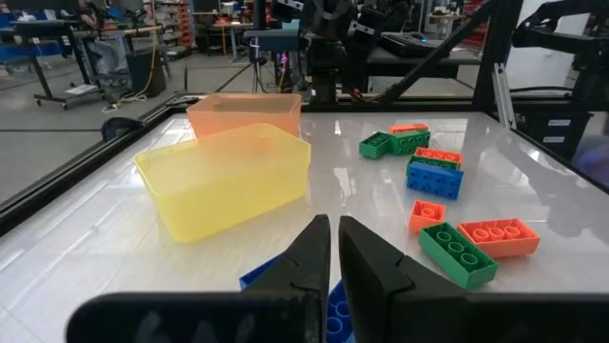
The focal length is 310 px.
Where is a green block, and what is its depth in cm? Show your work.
Pixel: (468, 265)
Endpoints: (444, 270), (469, 240)
Size in pixels = sqrt((469 - 444)**2 + (270 - 240)**2) = 39 px
Physical size ~ 3.4 cm
Distance from the camera = focal length * physical size / size in pixels = 310 * 3.4 / 39 = 27.0 cm
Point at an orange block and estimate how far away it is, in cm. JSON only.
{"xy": [425, 215], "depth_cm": 33.2}
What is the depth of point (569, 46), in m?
0.561
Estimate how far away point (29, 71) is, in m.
3.840
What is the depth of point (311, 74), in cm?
69.0
